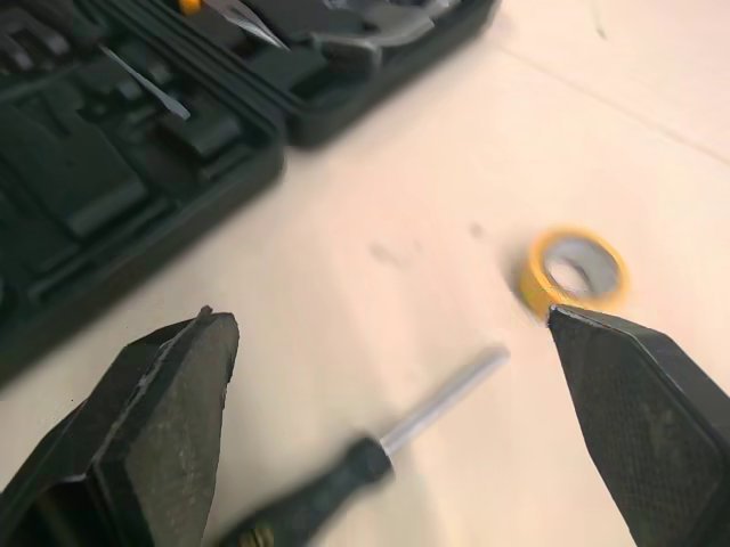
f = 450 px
Prompt: Can you tell if the point at x=151, y=91 is more than 40 centimetres away from the camera? Yes or no?
Response: No

Prompt: How much larger is the depth of the point at x=682, y=133 than that of the point at x=338, y=524, in cm? A rough figure will do. Number only.
Response: 12

Prompt: Which of the two, the point at x=375, y=303 or the point at x=237, y=63, is further from the camera?
Response: point at x=237, y=63

Prompt: Between the point at x=704, y=146 and the point at x=103, y=157, what's closest to the camera?
Response: point at x=103, y=157

Prompt: Checking: how far is the point at x=375, y=303 from the point at x=151, y=91, in cm? A rough figure will do. Number only.
Response: 17

